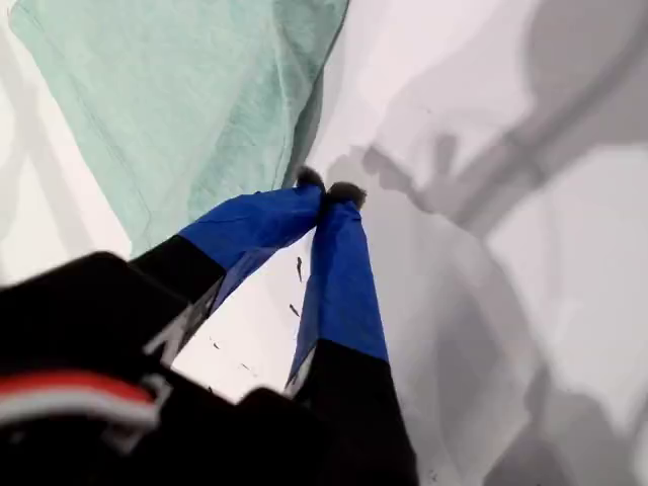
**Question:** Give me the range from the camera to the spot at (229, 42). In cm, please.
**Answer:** around 21.1 cm

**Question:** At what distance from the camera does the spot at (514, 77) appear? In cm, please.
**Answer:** around 15.4 cm

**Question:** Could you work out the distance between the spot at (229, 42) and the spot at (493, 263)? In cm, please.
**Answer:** around 14.0 cm

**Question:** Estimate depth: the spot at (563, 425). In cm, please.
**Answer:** around 16.6 cm

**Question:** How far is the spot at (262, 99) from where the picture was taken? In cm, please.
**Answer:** around 20.2 cm

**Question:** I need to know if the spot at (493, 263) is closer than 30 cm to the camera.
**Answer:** yes

